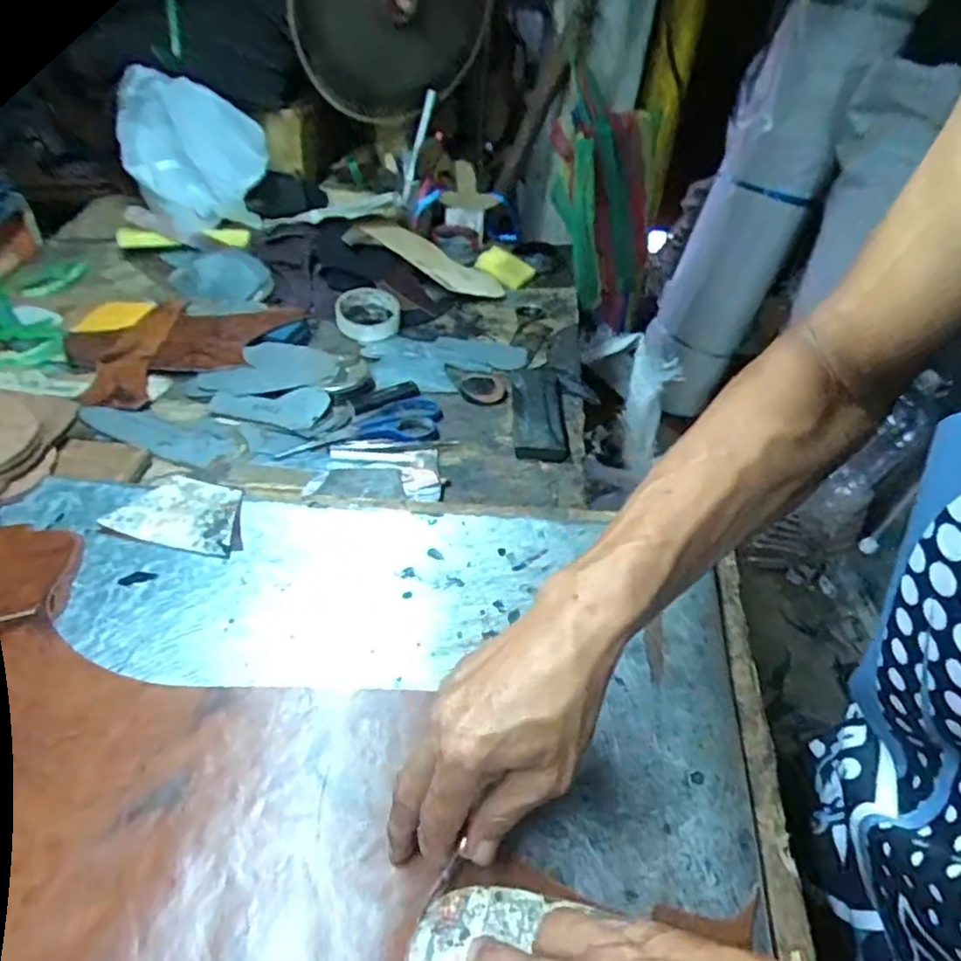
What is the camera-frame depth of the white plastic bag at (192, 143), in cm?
101.4
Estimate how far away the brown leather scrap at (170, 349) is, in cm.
79.7
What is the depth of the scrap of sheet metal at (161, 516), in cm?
56.0
